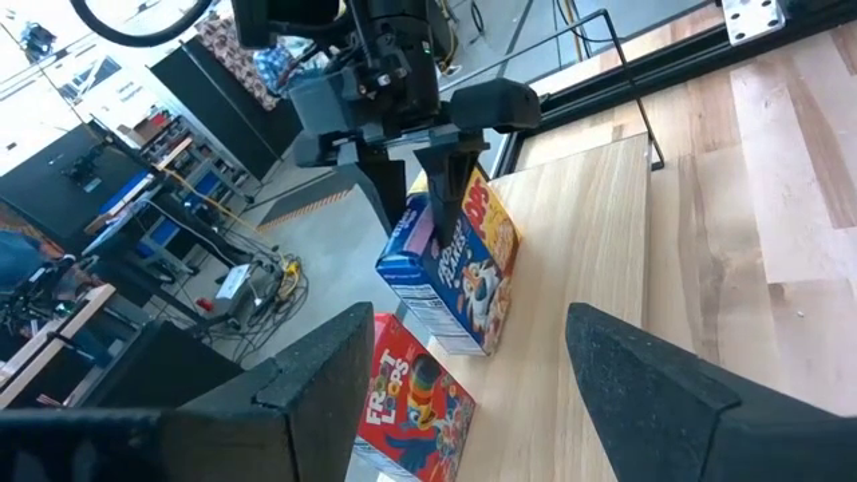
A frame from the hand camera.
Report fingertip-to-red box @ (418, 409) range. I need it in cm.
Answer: Around 19.9 cm.
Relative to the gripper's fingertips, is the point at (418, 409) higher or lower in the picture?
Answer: Lower.
